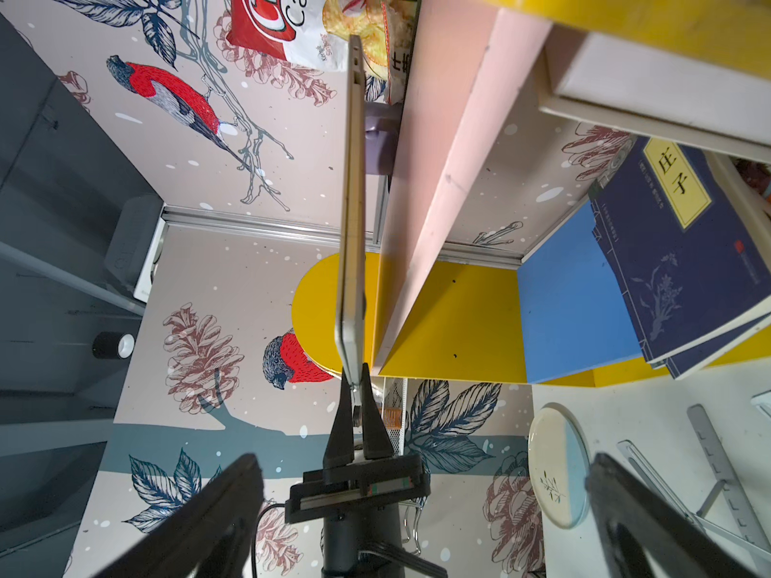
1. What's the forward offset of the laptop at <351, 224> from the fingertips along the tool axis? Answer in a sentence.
That'd be 3.7 in.
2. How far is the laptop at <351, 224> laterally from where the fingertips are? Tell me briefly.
Best guess: 1.5 in to the left.
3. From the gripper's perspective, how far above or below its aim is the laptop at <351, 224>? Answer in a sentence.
Nudge it 1.6 in up.
